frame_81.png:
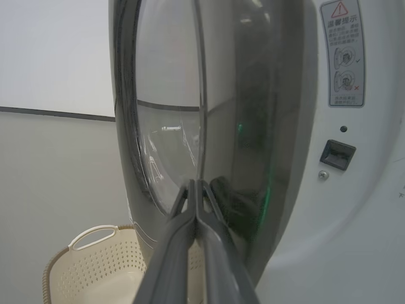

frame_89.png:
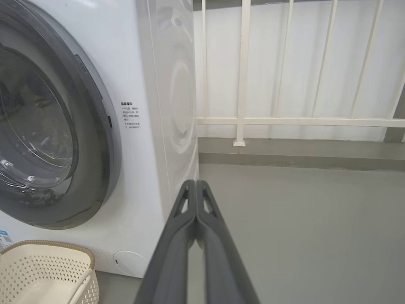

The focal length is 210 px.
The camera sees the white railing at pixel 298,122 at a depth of 104.8 centimeters.
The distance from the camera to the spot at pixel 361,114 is 105.6 centimeters.
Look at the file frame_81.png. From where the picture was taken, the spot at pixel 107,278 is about 47.6 centimeters away.
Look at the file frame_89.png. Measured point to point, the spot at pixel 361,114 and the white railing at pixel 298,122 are 31.8 centimeters apart.
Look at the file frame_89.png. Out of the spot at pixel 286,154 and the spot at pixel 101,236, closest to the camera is the spot at pixel 101,236.
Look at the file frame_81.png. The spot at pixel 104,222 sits 62.1 centimeters from the camera.
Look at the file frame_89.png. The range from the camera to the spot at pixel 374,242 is 64.0 centimeters.
